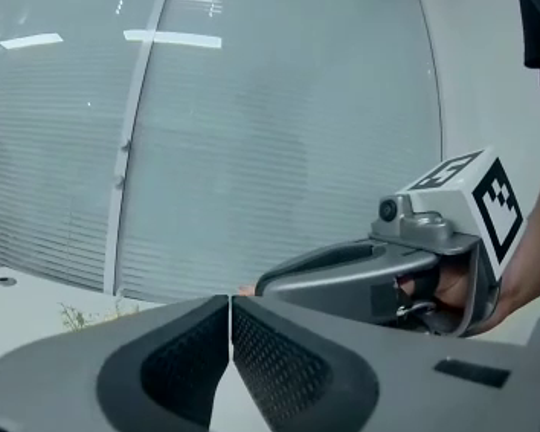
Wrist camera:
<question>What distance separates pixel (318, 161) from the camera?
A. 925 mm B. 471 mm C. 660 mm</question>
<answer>C</answer>
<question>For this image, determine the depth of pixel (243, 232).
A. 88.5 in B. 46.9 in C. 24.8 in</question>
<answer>C</answer>
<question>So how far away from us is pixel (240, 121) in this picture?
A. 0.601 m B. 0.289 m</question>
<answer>A</answer>
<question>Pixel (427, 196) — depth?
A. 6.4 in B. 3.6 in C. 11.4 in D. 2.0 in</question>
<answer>A</answer>
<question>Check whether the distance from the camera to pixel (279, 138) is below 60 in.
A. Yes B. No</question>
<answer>A</answer>
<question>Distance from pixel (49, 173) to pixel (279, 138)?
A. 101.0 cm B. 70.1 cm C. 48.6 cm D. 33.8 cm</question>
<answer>B</answer>
